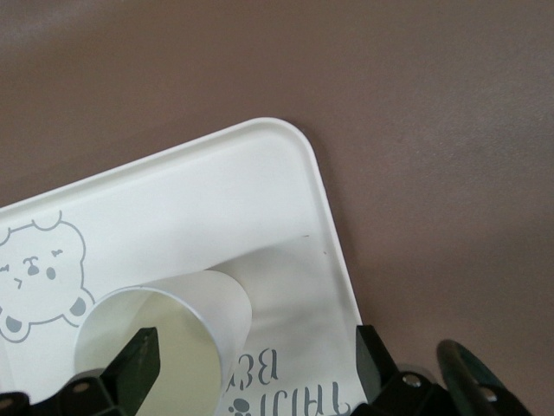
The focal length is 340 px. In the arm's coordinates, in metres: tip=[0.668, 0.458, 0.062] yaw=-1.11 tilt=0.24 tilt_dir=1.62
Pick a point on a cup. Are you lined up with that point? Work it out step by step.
Cup: pixel (199, 311)
Spot straight below the gripper: (282, 297)
Gap right in the picture ≈ -0.021 m
Gap up in the picture ≈ 0.015 m (as if seen from straight overhead; perspective puts the point's pixel below the landing spot)
Picture right, in the arm's axes = (cos(yaw), sin(yaw)) = (cos(-1.11), sin(-1.11)) = (0.445, -0.896)
Picture up, in the arm's axes = (-sin(yaw), cos(yaw)) = (0.896, 0.445)
Move = gap right × picture right + gap up × picture up = -0.021 × (0.445, -0.896) + 0.015 × (0.896, 0.445) = (0.004, 0.025) m
New position = tip + move = (0.668, 0.458) + (0.004, 0.025) = (0.672, 0.483) m
Length of the move = √(0.004² + 0.025²) = 0.025 m
Lined up (within 0.02 m)? 0.025 ≥ 0.02, so no
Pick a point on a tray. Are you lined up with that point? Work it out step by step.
Tray: pixel (231, 201)
Spot straight below the gripper: (282, 297)
Gap right in the picture ≈ -0.034 m
Gap up in the picture ≈ 0.064 m
Picture right, in the arm's axes = (cos(yaw), sin(yaw)) = (cos(-1.11), sin(-1.11)) = (0.445, -0.896)
Picture up, in the arm's axes = (-sin(yaw), cos(yaw)) = (0.896, 0.445)
Move = gap right × picture right + gap up × picture up = -0.034 × (0.445, -0.896) + 0.064 × (0.896, 0.445) = (0.042, 0.059) m
New position = tip + move = (0.668, 0.458) + (0.042, 0.059) = (0.710, 0.517) m
Length of the move = √(0.042² + 0.059²) = 0.072 m
Lined up (within 0.02 m)? 0.072 ≥ 0.02, so no
